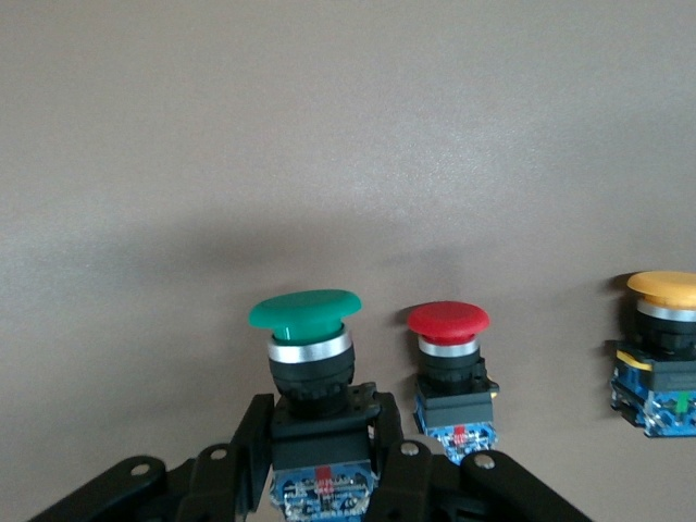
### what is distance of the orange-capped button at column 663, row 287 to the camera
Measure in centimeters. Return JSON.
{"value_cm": 19.9}

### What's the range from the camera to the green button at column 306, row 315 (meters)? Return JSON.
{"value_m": 0.134}

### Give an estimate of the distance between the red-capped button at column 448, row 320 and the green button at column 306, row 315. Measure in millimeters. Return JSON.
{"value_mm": 84}

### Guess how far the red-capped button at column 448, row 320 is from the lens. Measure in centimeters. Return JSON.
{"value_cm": 19.2}

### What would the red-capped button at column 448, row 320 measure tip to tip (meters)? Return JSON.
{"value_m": 0.037}

